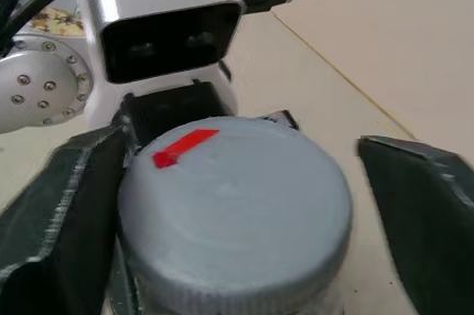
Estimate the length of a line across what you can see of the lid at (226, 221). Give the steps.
True size ≈ 4.5 cm
Edge pixels: (119, 221), (351, 221)
Apparent size = 351 − 119 = 232 px
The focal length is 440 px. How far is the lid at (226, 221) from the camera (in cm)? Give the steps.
Depth = focal length × true size ÷ apparent size = 440 × 4.5 ÷ 232 = 8.5 cm
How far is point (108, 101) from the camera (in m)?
0.167
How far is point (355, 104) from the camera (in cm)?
44.6
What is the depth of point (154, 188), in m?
0.089
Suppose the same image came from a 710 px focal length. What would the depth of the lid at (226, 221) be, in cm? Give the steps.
Depth = focal length × true size ÷ apparent size = 710 × 4.5 ÷ 232 = 13.8 cm
